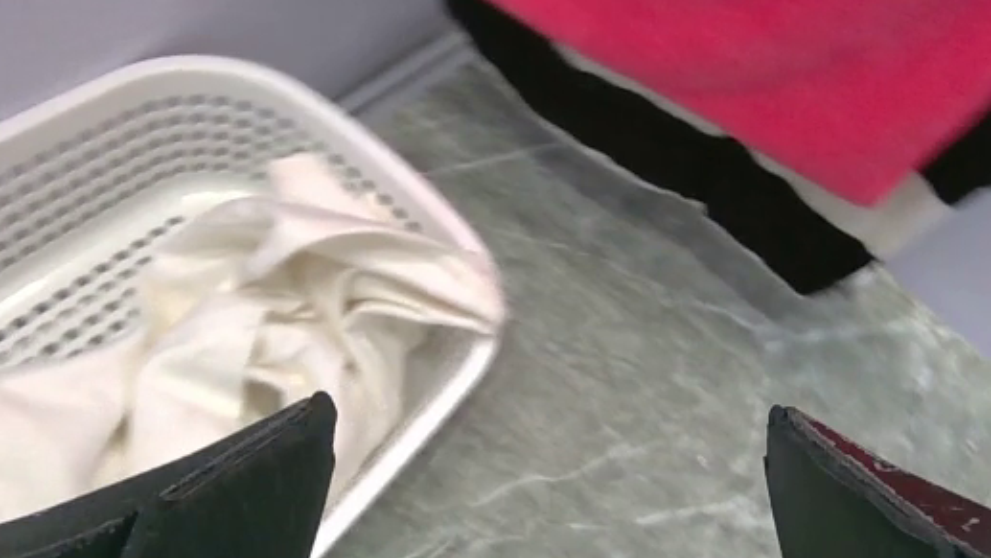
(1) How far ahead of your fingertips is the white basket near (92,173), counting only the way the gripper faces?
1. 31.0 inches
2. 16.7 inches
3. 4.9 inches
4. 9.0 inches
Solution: 4
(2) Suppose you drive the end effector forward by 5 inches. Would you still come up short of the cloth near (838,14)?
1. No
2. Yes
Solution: 2
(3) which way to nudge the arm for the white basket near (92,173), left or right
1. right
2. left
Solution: 2
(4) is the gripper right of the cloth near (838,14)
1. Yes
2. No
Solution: 2
